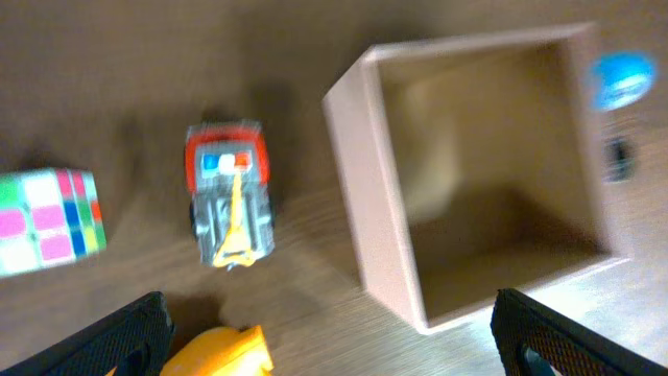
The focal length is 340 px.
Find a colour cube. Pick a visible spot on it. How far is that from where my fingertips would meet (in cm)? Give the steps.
Where the fingertips would meet: at (332, 309), depth ≈ 9.5 cm
Colour cube: at (52, 230), depth ≈ 21.0 cm
Forward = object depth − fingertip depth = 21.0 − 9.5 = 11.5 cm
Right of the fingertips ≈ -17.7 cm
Down from the fingertips ≈ -0.8 cm
Straight-line distance = √(forward² + right² + down²) = √(11.5² + (-17.7)² + (-0.8)²) = 21.1 cm
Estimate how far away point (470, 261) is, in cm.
33.9
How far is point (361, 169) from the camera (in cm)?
26.3
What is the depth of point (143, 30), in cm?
28.0
